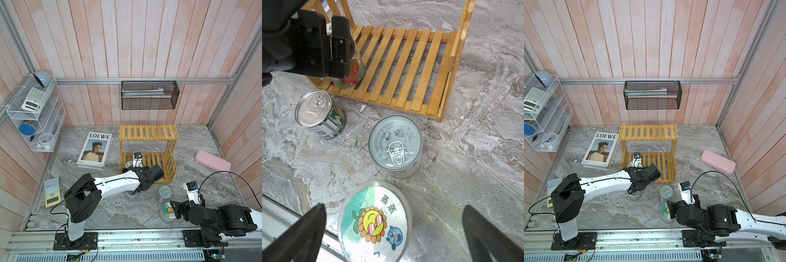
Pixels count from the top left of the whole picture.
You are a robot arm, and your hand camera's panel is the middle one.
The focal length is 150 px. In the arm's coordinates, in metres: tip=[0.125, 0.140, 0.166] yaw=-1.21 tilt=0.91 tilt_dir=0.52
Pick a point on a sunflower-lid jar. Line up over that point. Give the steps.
Sunflower-lid jar: pixel (373, 223)
Going straight down, the gripper lands at: (407, 208)
Error right in the image ~ -0.036 m
Error up in the image ~ -0.014 m
Image right, in the arm's axes = (cos(yaw), sin(yaw)) = (cos(-1.21), sin(-1.21)) = (0.353, -0.936)
Image up, in the arm's axes = (-sin(yaw), cos(yaw)) = (0.936, 0.353)
Move = error right * image right + error up * image up = -0.036 * (0.353, -0.936) + (-0.014) * (0.936, 0.353) = (-0.026, 0.029) m
New position = tip + move = (0.125, 0.140) + (-0.026, 0.029) = (0.099, 0.169) m
Length of the move = sqrt((-0.026)**2 + 0.029**2) = 0.039 m
Lined up already (within 0.02 m)? 0.039 >= 0.02, so no
